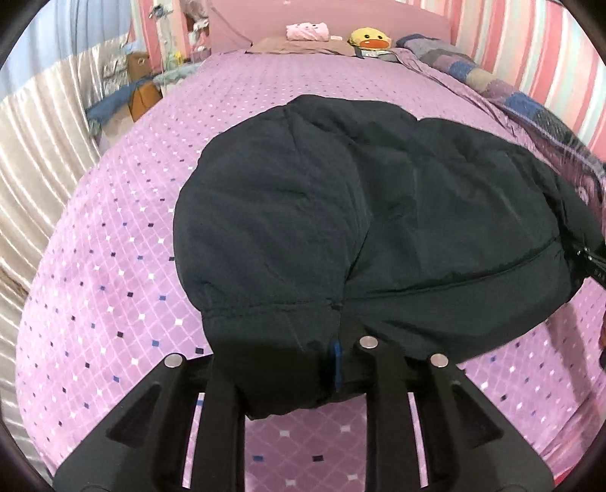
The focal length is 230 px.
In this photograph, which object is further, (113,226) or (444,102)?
(444,102)

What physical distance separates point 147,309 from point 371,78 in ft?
3.265

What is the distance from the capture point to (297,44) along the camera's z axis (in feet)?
3.653

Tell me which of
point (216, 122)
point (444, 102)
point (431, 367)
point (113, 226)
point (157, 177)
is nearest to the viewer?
point (431, 367)

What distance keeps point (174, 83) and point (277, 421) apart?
1974 millimetres

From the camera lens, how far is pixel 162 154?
38.1 centimetres

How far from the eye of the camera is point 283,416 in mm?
155

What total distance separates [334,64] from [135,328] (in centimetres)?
118.9

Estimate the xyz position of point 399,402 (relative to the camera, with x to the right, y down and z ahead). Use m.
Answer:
(0.027, 0.046, 0.051)

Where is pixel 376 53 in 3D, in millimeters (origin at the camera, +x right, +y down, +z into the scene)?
(491, -1269, 1138)

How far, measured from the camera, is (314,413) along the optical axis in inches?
6.14

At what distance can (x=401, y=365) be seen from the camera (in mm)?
68

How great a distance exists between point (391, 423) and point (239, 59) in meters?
1.474

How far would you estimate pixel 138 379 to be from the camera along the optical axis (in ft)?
0.525

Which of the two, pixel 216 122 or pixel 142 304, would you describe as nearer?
pixel 142 304

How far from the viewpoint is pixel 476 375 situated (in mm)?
160

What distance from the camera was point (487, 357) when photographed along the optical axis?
0.562 feet

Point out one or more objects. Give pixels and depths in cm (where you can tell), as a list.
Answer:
- purple bed (113, 284): 21.8 cm
- large black padded jacket (360, 226)
- patchwork quilt (511, 98)
